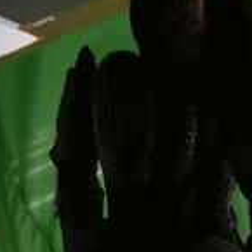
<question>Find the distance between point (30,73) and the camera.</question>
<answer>Roughly 1233 millimetres from the viewpoint.</answer>
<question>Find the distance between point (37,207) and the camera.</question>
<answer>Roughly 1303 millimetres from the viewpoint.</answer>
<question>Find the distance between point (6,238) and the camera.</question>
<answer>Roughly 1301 millimetres from the viewpoint.</answer>
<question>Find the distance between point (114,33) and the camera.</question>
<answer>Roughly 1241 millimetres from the viewpoint.</answer>
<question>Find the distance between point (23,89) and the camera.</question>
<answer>Roughly 1235 millimetres from the viewpoint.</answer>
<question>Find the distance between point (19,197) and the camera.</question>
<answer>Roughly 1278 millimetres from the viewpoint.</answer>
